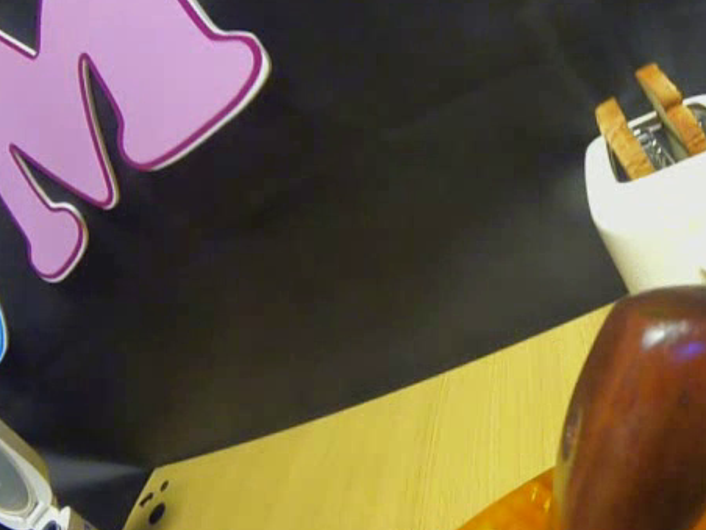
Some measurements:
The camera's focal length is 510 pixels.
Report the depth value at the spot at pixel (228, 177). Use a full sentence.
The spot at pixel (228, 177) lies at roughly 0.391m from the camera.
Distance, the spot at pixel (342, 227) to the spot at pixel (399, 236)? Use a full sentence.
The 3D distance between the spot at pixel (342, 227) and the spot at pixel (399, 236) comes to 0.048m.
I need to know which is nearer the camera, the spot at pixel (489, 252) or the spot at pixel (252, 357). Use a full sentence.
Weighing the spot at pixel (489, 252) against the spot at pixel (252, 357) for camera distance, the nearer is the spot at pixel (489, 252).
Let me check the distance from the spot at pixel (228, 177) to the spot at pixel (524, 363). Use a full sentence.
The Euclidean distance from the spot at pixel (228, 177) to the spot at pixel (524, 363) measures 0.312m.
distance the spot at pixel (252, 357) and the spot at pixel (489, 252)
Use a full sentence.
The distance from the spot at pixel (252, 357) to the spot at pixel (489, 252) is 0.285m.
